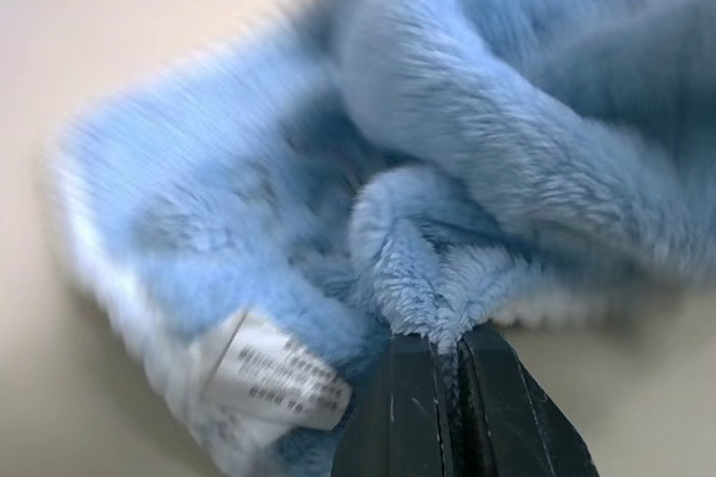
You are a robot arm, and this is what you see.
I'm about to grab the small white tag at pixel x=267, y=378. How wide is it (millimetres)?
15
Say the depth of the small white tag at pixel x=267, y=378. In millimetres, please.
90
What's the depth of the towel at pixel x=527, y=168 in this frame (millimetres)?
80
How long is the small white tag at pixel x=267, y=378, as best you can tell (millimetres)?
25
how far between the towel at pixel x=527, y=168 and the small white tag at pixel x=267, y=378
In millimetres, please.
59
